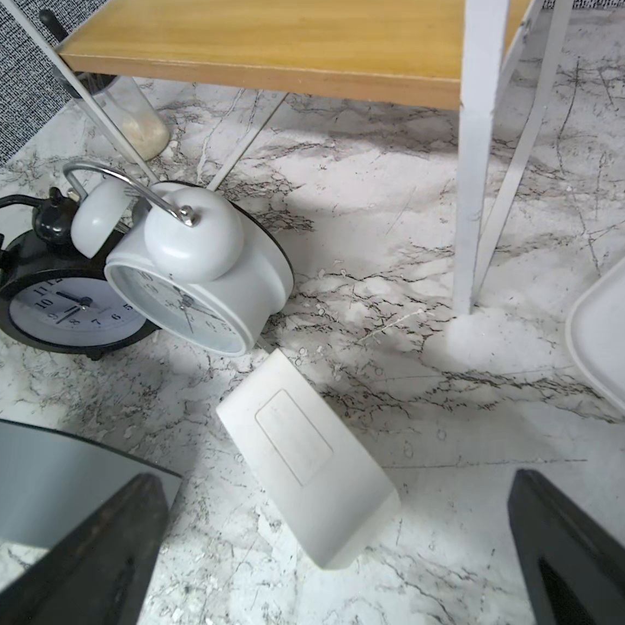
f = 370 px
How far does the arm still need to advance before the fingertips are even with the black clock seen at x=60, y=310?
a. 8.8 cm b. 12.7 cm c. 18.2 cm d. 6.2 cm
c. 18.2 cm
sideways offset the white post seen at x=481, y=78 vs gripper
a. right by 4.7 cm b. left by 4.7 cm
a. right by 4.7 cm
How much up or down, in gripper terms, separates the jaws' aim from the white post seen at x=481, y=78?
a. down by 9.2 cm b. up by 9.2 cm
b. up by 9.2 cm
I'd like the distance from the camera to the white post seen at x=481, y=78.
a. 7.8 cm b. 12.1 cm c. 5.0 cm d. 18.9 cm
b. 12.1 cm
How far should you strafe to line up with the black clock seen at x=60, y=310?
a. right by 21.5 cm b. left by 21.5 cm
b. left by 21.5 cm
